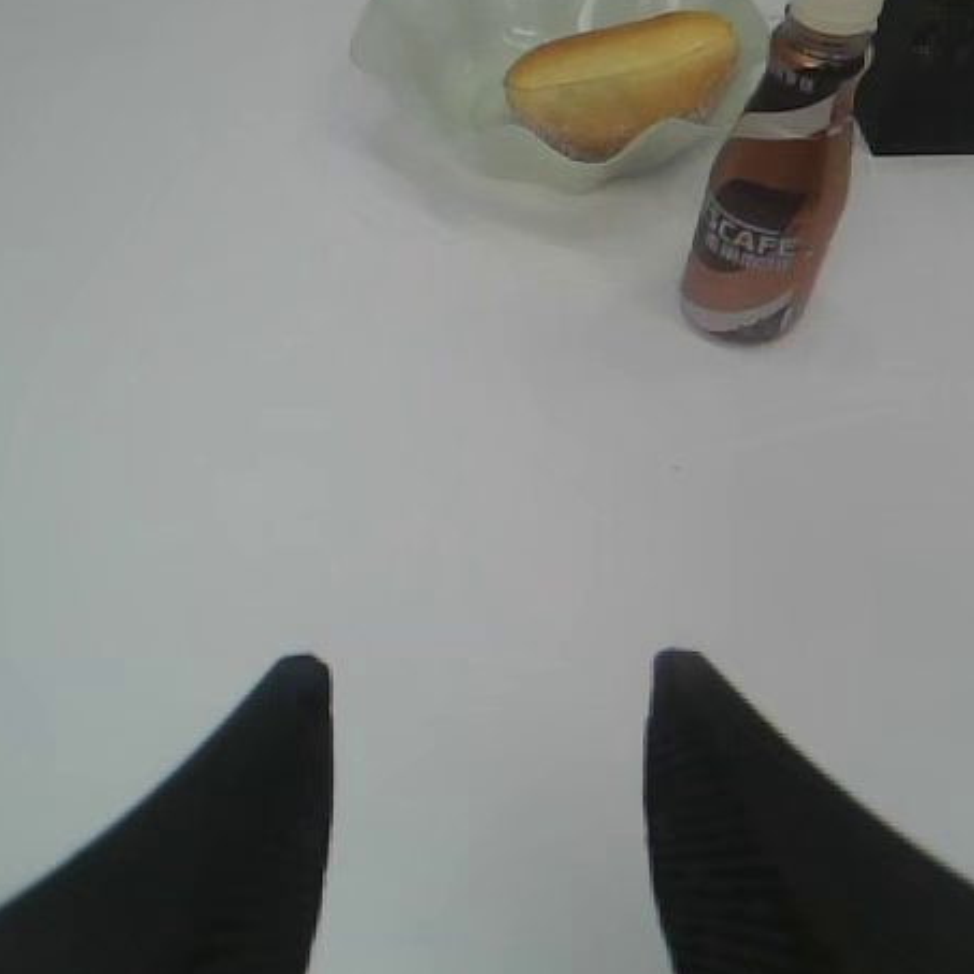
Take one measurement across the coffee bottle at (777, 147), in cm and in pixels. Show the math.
Real span ≈ 4.7 cm
Edges: (731, 136), (847, 166)
Span in pixels = √((847 − 731)² + (166 − 136)²) = 120 px
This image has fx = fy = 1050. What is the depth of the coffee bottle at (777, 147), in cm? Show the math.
Distance from the camera = focal length × real span ÷ span in pixels = 1050 × 4.7 ÷ 120 = 41.1 cm
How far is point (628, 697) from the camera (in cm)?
37.8
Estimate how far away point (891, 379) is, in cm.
47.9
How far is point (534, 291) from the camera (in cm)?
50.9
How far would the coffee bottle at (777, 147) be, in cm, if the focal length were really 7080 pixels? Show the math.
Distance from the camera = focal length × real span ÷ span in pixels = 7080 × 4.7 ÷ 120 = 277.3 cm
